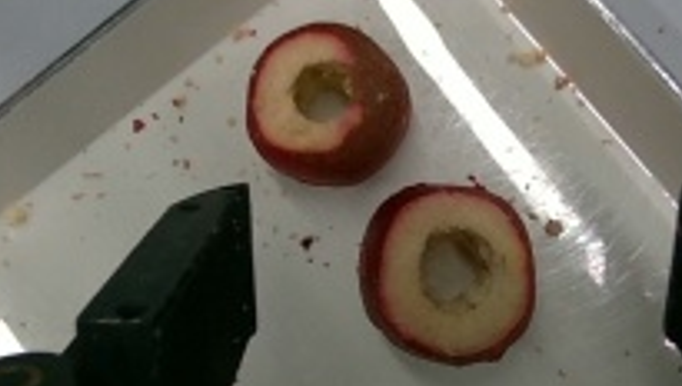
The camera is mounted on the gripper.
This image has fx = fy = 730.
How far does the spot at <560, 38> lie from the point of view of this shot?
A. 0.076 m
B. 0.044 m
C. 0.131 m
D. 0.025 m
C.
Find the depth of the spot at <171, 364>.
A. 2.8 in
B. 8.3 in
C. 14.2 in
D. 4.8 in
A.
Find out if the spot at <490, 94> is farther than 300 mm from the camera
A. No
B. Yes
A.
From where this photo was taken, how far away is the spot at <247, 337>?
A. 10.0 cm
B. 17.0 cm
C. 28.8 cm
A.
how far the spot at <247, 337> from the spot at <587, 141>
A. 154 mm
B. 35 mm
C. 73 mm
C.
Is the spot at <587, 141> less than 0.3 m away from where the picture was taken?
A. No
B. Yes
B.
